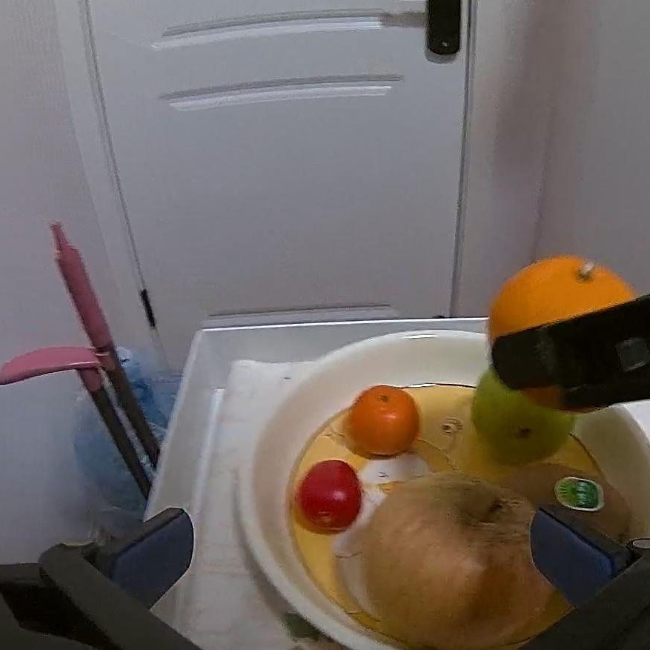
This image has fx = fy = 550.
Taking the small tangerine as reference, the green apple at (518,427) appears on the right side in the photo.
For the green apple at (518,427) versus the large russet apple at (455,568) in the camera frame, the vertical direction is up.
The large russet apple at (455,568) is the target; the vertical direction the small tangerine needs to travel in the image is down.
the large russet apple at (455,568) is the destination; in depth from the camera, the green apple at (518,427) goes closer
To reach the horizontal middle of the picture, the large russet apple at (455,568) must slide left.
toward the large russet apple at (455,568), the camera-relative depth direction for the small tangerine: closer
